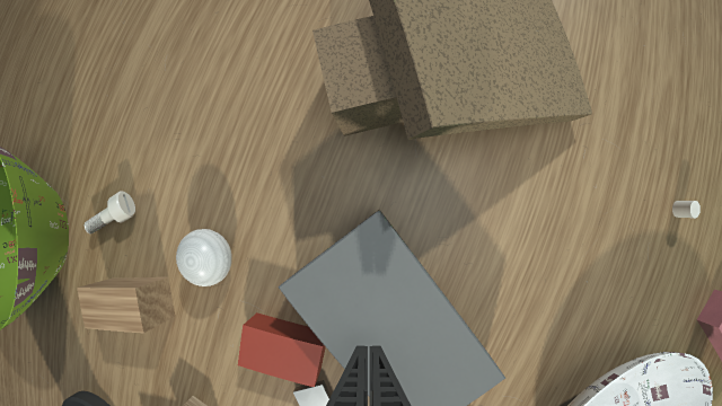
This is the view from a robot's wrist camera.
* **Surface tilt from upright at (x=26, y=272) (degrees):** 14
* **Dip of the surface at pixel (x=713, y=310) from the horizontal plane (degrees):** 90
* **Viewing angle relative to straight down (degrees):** 3
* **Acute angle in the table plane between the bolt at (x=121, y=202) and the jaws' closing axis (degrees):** 24
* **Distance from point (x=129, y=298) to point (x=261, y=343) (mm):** 99
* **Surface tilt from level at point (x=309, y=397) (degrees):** 0
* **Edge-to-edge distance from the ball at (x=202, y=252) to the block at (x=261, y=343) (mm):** 33
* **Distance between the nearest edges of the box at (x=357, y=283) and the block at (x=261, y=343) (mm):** 9
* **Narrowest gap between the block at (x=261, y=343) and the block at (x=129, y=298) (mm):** 68
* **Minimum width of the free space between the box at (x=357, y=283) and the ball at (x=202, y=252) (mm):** 43
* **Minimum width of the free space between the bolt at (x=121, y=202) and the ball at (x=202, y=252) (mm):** 58
